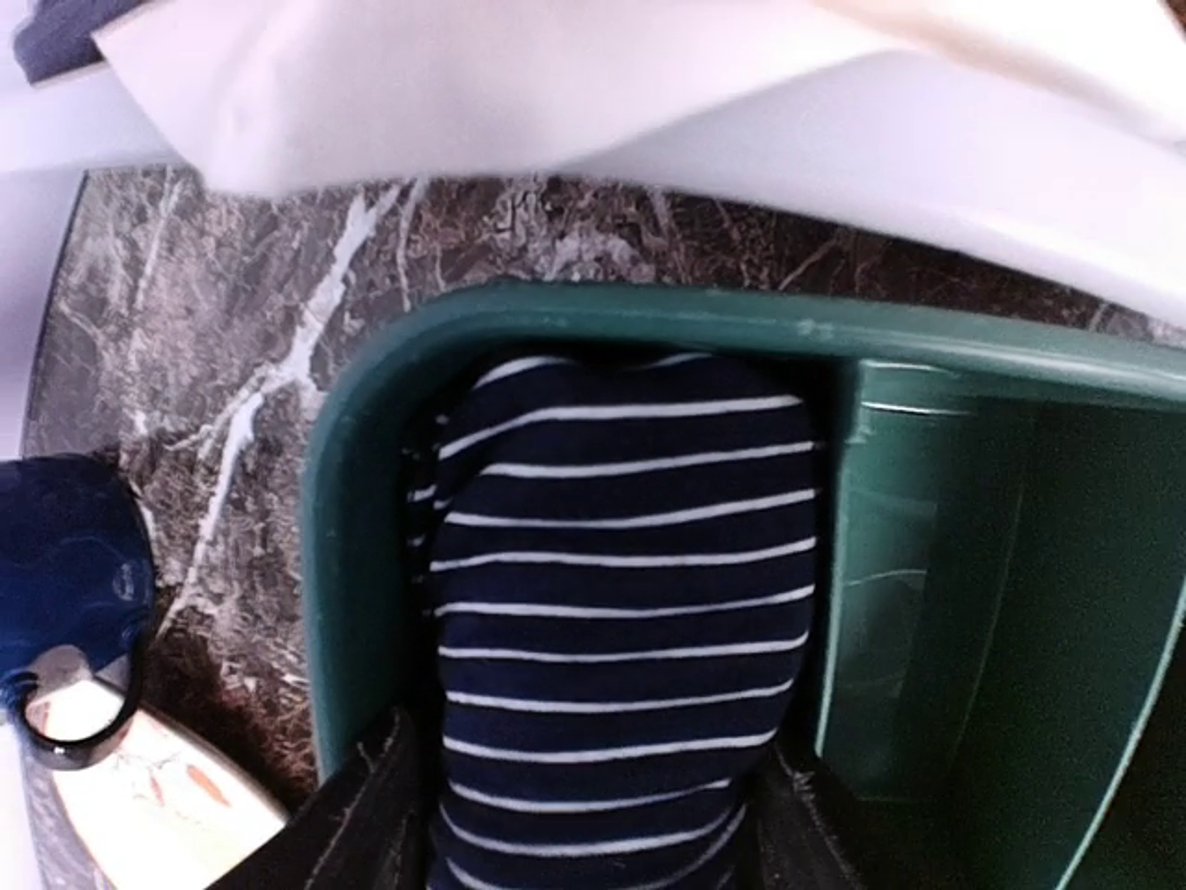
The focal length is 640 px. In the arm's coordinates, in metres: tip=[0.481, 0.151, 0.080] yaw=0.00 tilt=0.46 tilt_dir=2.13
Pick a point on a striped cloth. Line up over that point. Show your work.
Striped cloth: at (623, 542)
Where the gripper would land: (578, 767)
Error right in the image ~ 0.009 m
Error up in the image ~ 0.041 m
Image right, in the arm's axes = (cos(yaw), sin(yaw)) = (cos(0.00), sin(0.00)) = (1.000, 0.000)
Image up, in the arm's axes = (-sin(yaw), cos(yaw)) = (0.000, 1.000)
Move = error right * image right + error up * image up = 0.009 * (1.000, 0.000) + 0.041 * (0.000, 1.000) = (0.009, 0.041) m
New position = tip + move = (0.481, 0.151) + (0.009, 0.041) = (0.490, 0.192) m
Length of the move = sqrt(0.009**2 + 0.041**2) = 0.042 m
Lined up to begin with (within 0.02 m)? 0.042 >= 0.02, so no
